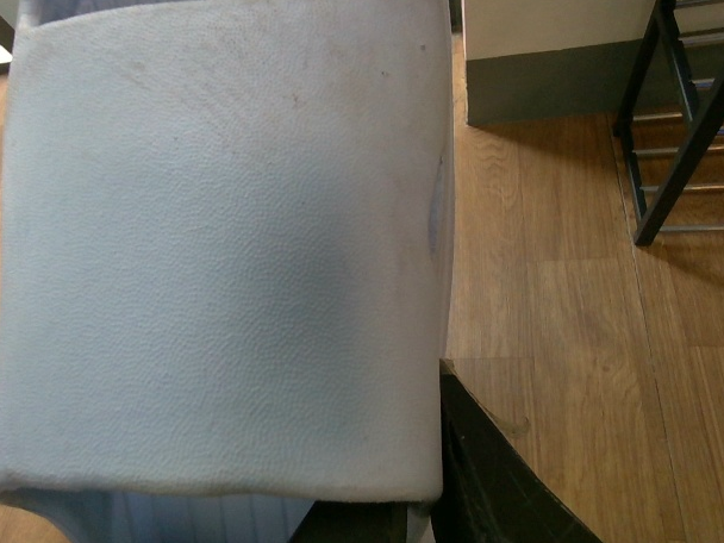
Q1. What's the camera's distance to the spot at (191, 118), in m? Digits only.
A1. 0.064

Q2. Not the pixel distance, the real one: how far is the spot at (244, 47) from the spot at (161, 262), in m? Digits only.
A2. 0.032

Q3. How far is the spot at (374, 218) from the spot at (595, 200), in m? Digits only.
A3. 0.699

Q4. What's the distance between the spot at (279, 142) and the spot at (191, 118), in m? Digits only.
A4. 0.013

Q5. What's the camera depth reading for the spot at (279, 142), in m? Digits only.
A5. 0.064

Q6. The spot at (35, 169) further away than the spot at (595, 200)? Return a boolean.
A6. False

Q7. What distance separates the spot at (161, 262) from the camera, in m? Digits only.
A7. 0.062

Q8. How far away from the viewer does the spot at (374, 218) sit, in m? Digits only.
A8. 0.067

